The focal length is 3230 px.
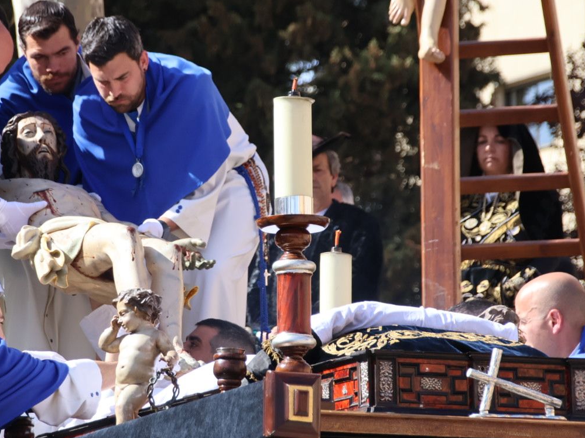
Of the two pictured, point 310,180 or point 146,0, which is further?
point 146,0

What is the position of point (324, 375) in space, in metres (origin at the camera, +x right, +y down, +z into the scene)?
(0.08, 0.40, 8.33)

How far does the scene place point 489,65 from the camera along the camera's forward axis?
3093cm

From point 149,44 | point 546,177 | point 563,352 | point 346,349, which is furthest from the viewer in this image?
point 149,44

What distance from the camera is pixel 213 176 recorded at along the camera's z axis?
13.5 m

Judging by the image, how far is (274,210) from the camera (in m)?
7.34

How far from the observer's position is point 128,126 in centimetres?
1344

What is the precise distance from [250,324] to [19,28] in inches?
116

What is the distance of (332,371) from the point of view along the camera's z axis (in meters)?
8.22

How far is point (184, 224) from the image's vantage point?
1313 cm

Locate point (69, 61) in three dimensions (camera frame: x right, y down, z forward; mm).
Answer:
(-940, -666, 13582)

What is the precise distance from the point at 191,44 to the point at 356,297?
37.1 ft

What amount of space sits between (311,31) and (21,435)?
63.0ft

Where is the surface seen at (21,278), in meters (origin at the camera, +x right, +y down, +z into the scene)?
(-1.12, 0.25, 13.34)

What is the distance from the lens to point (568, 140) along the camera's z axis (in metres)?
17.2

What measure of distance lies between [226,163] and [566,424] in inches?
258

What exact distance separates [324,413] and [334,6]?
22.6 meters

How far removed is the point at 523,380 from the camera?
802 centimetres

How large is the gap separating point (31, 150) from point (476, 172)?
5483mm

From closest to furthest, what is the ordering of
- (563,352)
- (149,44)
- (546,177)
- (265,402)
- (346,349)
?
(265,402) < (346,349) < (563,352) < (546,177) < (149,44)

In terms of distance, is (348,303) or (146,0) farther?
(146,0)

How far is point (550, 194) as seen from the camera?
711 inches
